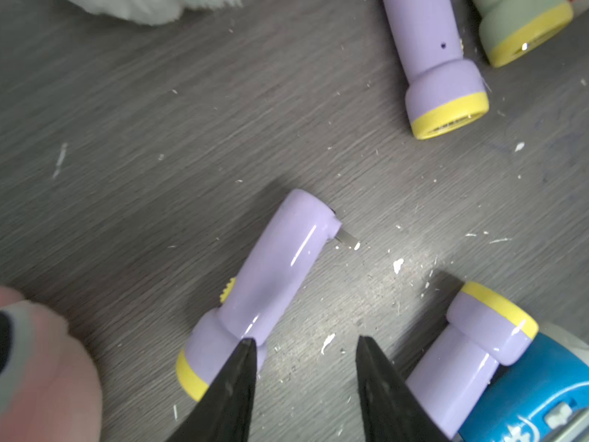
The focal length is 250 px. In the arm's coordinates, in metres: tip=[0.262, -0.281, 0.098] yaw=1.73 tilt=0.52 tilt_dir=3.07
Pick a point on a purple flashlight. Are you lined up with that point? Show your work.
Purple flashlight: at (267, 275)
Where the gripper would land: (292, 309)
Error right in the image ≈ -0.015 m
Error up in the image ≈ 0.021 m
Image right, in the arm's axes = (cos(yaw), sin(yaw)) = (cos(1.73), sin(1.73)) = (-0.159, 0.987)
Image up, in the arm's axes = (-sin(yaw), cos(yaw)) = (-0.987, -0.159)
Move = error right · image right + error up · image up = -0.015 · (-0.159, 0.987) + 0.021 · (-0.987, -0.159) = (-0.018, -0.018) m
Target = tip + move = (0.262, -0.281) + (-0.018, -0.018) = (0.244, -0.299) m
Length of the move = √((-0.018)² + (-0.018)²) = 0.025 m
Lined up (within 0.02 m)? 0.025 ≥ 0.02, so no
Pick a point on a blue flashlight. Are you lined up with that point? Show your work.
Blue flashlight: at (539, 385)
Where the gripper would land: (292, 309)
Error right in the image ≈ 0.163 m
Error up in the image ≈ -0.055 m
Image right, in the arm's axes = (cos(yaw), sin(yaw)) = (cos(1.73), sin(1.73)) = (-0.159, 0.987)
Image up, in the arm's axes = (-sin(yaw), cos(yaw)) = (-0.987, -0.159)
Move = error right · image right + error up · image up = 0.163 · (-0.159, 0.987) + (-0.055) · (-0.987, -0.159) = (0.028, 0.170) m
Target = tip + move = (0.262, -0.281) + (0.028, 0.170) = (0.290, -0.111) m
Length of the move = √(0.028² + 0.170²) = 0.172 m
Lined up (within 0.02 m)? 0.172 ≥ 0.02, so no
